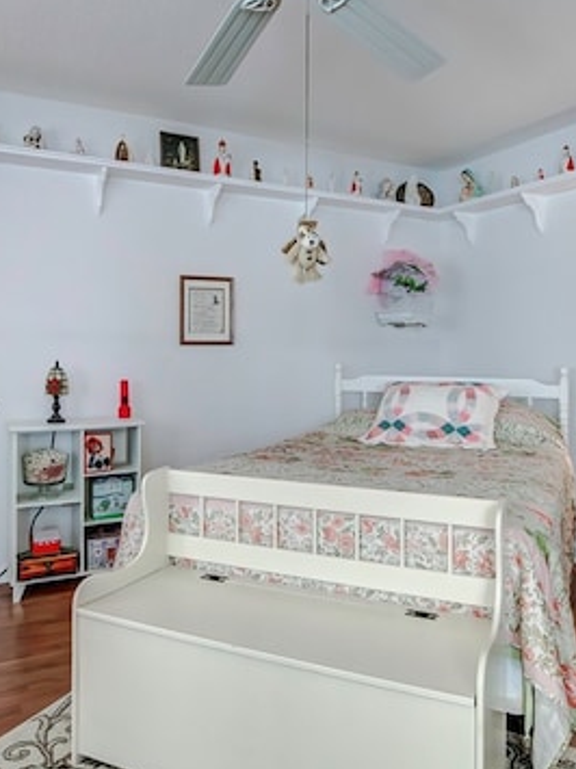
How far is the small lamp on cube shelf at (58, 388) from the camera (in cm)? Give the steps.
Endpoints: (58, 361), (55, 424)
True size ≈ 34.6 cm
Apparent size = √((58 - 55)² + (424 - 361)²) = 63 px
Focal length ≈ 630 px
Distance = focal length · true size / apparent size = 630 · 34.6 / 63 = 346.0 cm
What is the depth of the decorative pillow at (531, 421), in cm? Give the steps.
Endpoints: (494, 433), (565, 438)
True size ≈ 37.1 cm
Apparent size = √((565 - 494)² + (438 - 433)²) = 71 px
Distance = focal length · true size / apparent size = 630 · 37.1 / 71 = 329.2 cm
